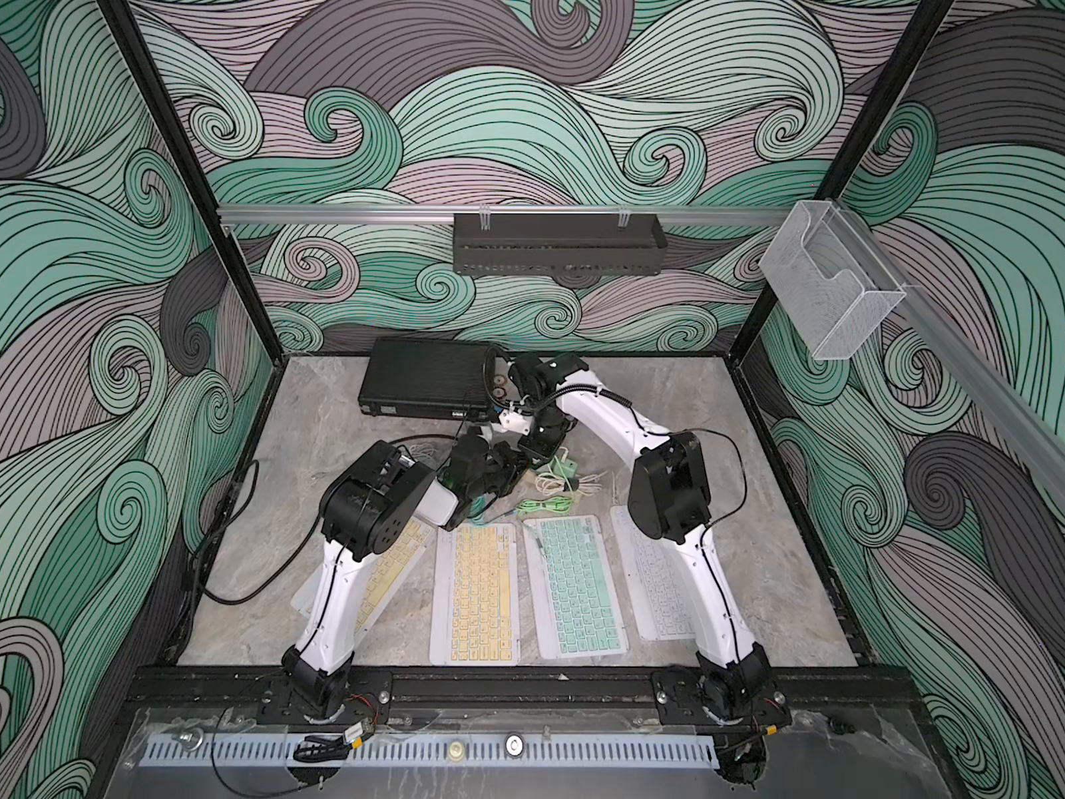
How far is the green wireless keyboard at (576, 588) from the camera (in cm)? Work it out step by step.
Edge pixels: (565, 516), (587, 659)
Physical span: about 24.3 cm
Span in the image = sqrt((587 - 565)^2 + (659 - 516)^2) = 145 px
Focal length: about 480 px
Depth = focal length * physical span / span in the image = 480 * 24.3 / 145 = 80.4 cm
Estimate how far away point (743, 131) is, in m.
0.871
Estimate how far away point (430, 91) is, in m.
0.825
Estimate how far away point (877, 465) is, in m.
0.842
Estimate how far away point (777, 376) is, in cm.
112.4
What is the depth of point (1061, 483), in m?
0.546
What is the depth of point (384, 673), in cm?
77.7
